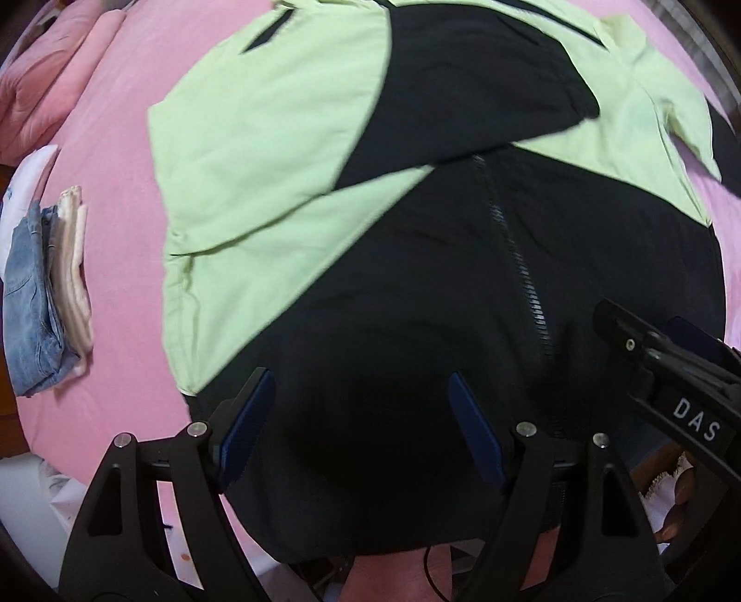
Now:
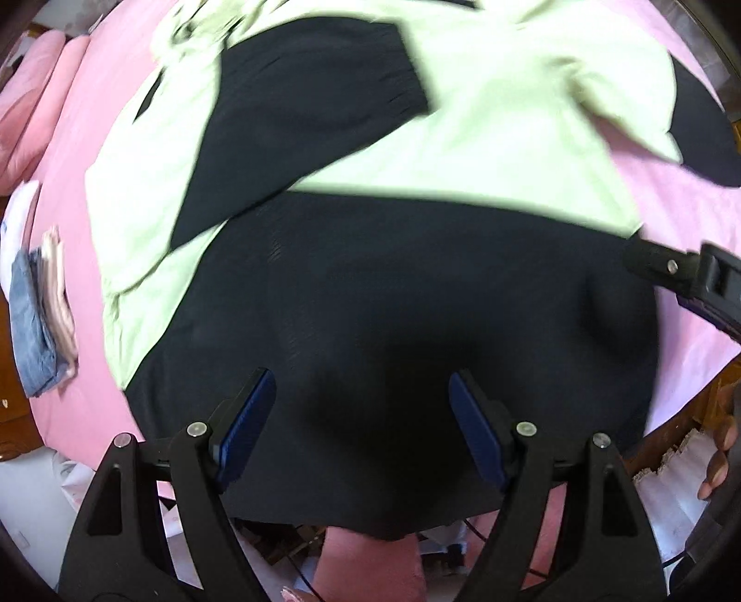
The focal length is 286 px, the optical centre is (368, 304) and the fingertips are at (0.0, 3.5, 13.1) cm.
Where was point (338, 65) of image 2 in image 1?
[526, 58]
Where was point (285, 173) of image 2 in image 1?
[498, 132]
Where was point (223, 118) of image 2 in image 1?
[412, 65]
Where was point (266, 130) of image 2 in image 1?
[472, 90]
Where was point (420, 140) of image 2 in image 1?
[596, 137]
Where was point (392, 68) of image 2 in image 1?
[566, 74]
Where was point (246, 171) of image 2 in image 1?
[455, 119]
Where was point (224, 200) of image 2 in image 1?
[428, 142]
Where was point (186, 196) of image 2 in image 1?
[369, 124]
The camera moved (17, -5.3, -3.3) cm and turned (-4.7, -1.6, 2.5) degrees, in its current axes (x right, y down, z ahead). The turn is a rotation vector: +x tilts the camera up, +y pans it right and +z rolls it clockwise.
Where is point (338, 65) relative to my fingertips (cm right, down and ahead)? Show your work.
In image 1: (526, 58)
Lens distortion: too large to triangulate
Depth ≈ 17.6 cm
Right of the camera ≈ -2.5 cm
Down from the camera ≈ -20.1 cm
From the fingertips = (right, down, depth) − fingertips = (-2.5, -20.1, 17.6) − (0.0, 3.5, 13.1) = (-2.5, -23.6, 4.5) cm
Would the fingertips close on that exact spot? no
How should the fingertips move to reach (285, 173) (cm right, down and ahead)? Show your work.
In image 1: (498, 132)
Lens distortion: too large to triangulate
Depth ≈ 19.8 cm
Right of the camera ≈ -6.4 cm
Down from the camera ≈ -10.1 cm
From the fingertips = (right, down, depth) − fingertips = (-6.4, -10.1, 19.8) − (0.0, 3.5, 13.1) = (-6.4, -13.6, 6.7) cm
Would the fingertips close on that exact spot? no
